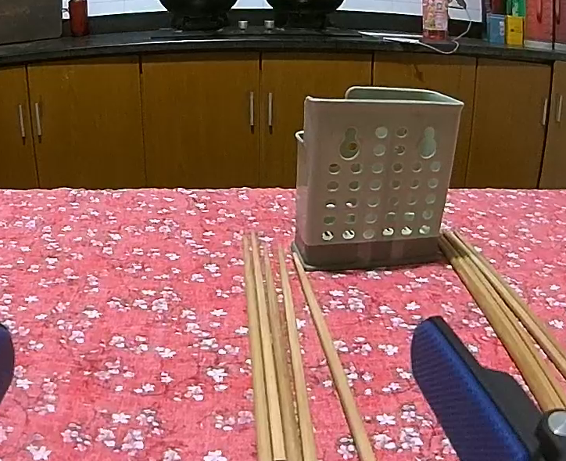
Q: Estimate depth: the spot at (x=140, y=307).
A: 34.2 cm.
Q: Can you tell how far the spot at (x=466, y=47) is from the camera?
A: 154.3 cm.
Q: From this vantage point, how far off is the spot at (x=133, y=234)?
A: 45.1 cm.
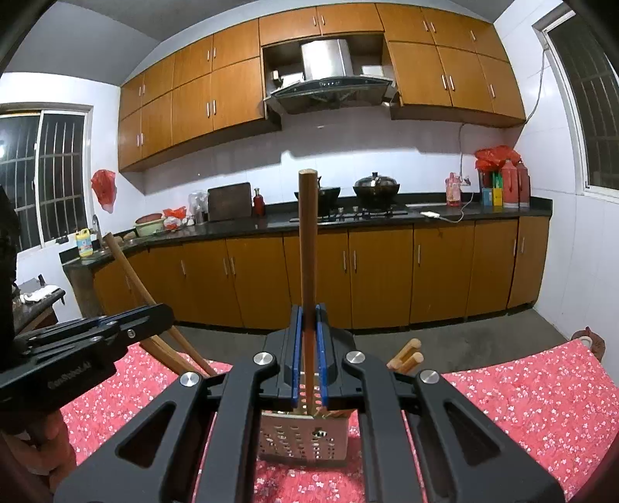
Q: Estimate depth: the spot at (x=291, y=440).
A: 21.1 cm.
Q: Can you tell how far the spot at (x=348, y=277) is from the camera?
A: 140.3 cm.
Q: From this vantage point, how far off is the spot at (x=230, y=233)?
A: 144.7 cm.
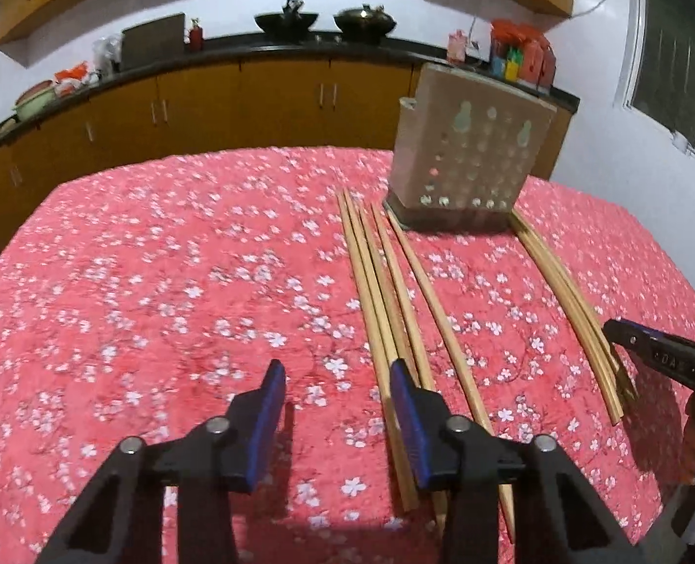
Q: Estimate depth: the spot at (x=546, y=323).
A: 20.1 cm.
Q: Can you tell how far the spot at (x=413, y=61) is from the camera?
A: 108.6 cm.
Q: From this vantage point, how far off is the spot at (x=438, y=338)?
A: 18.4 cm.
